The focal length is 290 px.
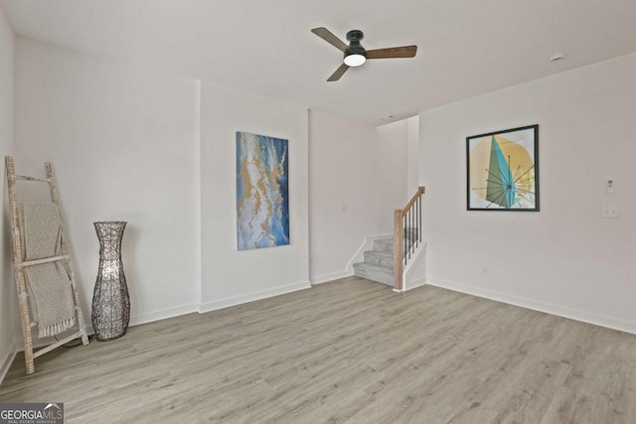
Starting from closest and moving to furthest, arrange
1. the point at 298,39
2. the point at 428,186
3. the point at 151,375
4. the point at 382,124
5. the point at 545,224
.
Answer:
the point at 151,375
the point at 298,39
the point at 545,224
the point at 428,186
the point at 382,124

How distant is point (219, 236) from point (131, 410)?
6.64 feet

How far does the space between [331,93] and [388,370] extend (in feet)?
10.8

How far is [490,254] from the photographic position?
3.95m

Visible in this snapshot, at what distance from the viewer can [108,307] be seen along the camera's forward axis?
2736 millimetres

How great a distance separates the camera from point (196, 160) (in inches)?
138

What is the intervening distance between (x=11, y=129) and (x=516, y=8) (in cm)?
420

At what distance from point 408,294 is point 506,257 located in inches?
53.3

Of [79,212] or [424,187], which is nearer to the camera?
[79,212]

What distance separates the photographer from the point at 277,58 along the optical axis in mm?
2936

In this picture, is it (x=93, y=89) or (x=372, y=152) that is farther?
(x=372, y=152)

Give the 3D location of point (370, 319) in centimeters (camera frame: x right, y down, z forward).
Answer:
(59, 121, 326)

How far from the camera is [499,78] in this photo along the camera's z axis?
3.43 meters

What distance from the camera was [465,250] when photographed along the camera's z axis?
13.8ft

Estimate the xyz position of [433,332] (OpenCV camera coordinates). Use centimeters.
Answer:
(118, 122, 293)

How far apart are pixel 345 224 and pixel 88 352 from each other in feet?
12.3

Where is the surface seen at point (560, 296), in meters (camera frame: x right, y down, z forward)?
(2.82, 0.98, 3.34)

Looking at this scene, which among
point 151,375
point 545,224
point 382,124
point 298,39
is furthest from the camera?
point 382,124

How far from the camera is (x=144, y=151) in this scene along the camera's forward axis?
317cm

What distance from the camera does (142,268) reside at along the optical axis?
3188 mm

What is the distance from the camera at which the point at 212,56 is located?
2.90 meters

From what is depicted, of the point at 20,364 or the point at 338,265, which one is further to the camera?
the point at 338,265

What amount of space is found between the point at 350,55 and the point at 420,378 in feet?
8.62
